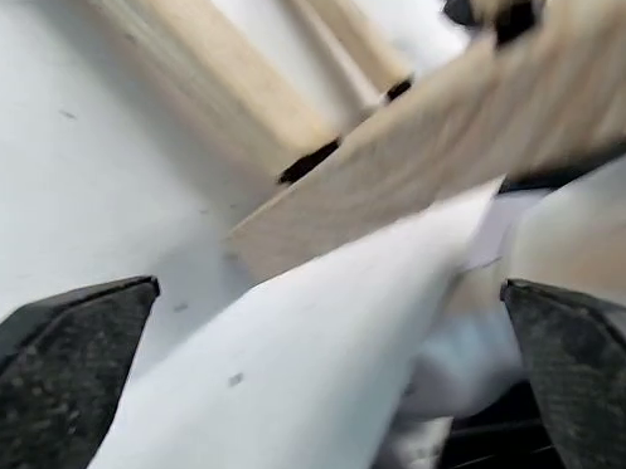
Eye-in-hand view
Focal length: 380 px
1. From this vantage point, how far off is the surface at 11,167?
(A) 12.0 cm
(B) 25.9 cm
A
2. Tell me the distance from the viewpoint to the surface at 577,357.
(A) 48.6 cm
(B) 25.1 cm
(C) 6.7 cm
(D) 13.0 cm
C
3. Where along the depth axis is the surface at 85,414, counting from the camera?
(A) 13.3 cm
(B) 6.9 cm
B
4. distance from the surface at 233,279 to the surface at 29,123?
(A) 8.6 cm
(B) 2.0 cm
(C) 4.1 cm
A
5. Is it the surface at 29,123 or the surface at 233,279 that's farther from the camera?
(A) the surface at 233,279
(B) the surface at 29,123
A
